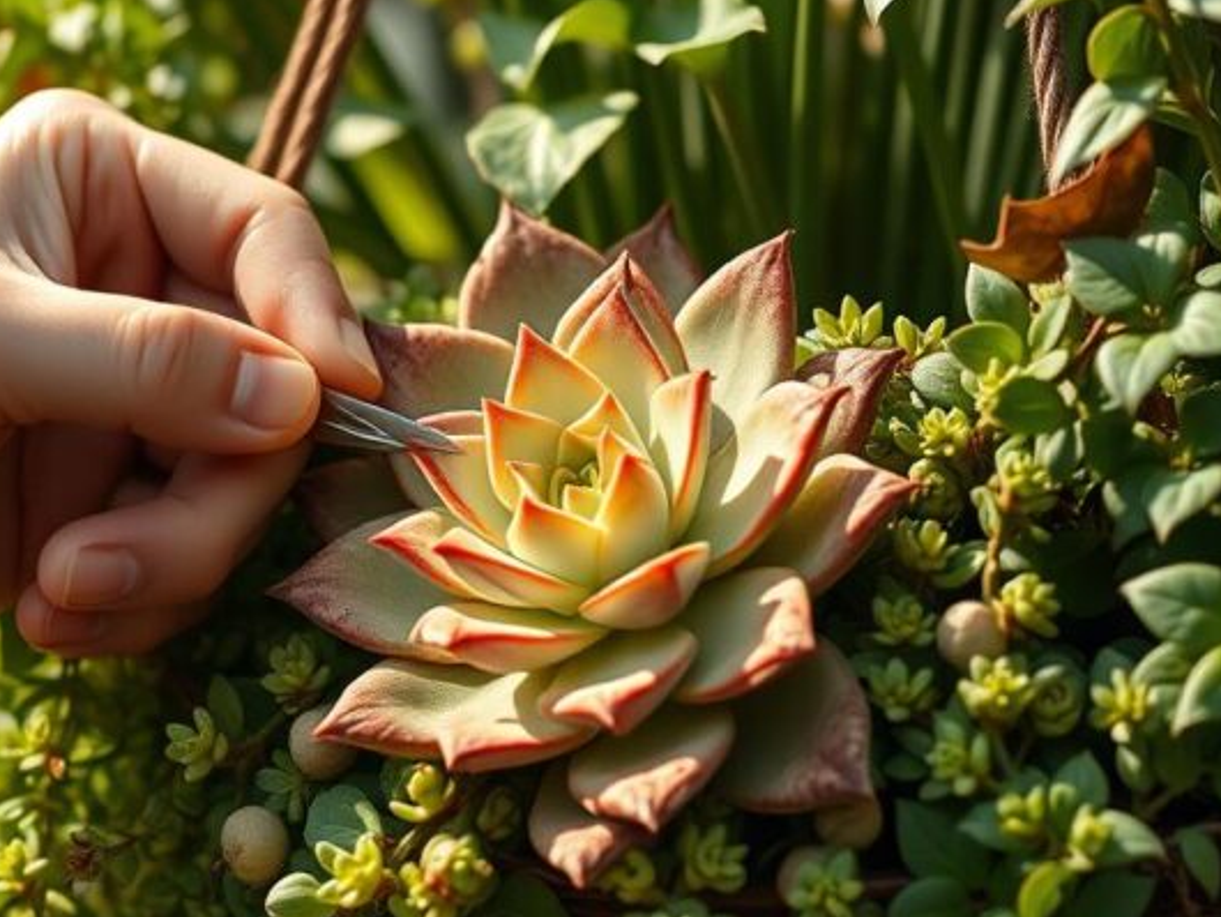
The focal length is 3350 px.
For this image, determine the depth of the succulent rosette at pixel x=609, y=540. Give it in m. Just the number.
0.68

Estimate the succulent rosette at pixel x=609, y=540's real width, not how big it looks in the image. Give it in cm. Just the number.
14

